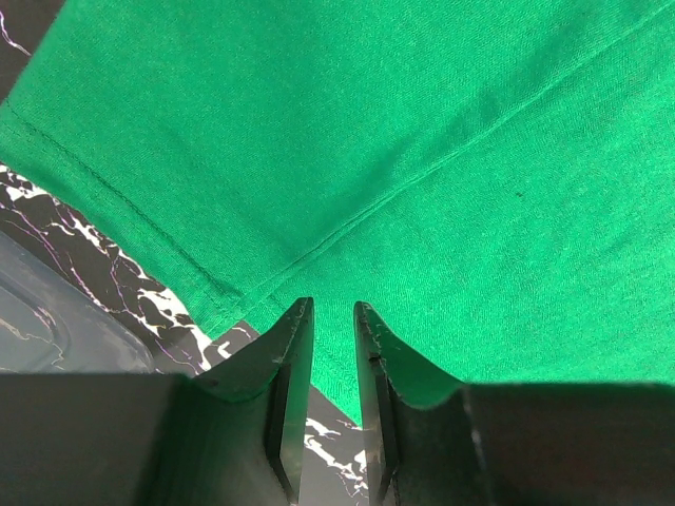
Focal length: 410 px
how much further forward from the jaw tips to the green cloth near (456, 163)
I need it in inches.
1.4 inches
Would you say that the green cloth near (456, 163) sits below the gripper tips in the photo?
no
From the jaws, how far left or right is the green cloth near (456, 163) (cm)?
right by 4.2 centimeters
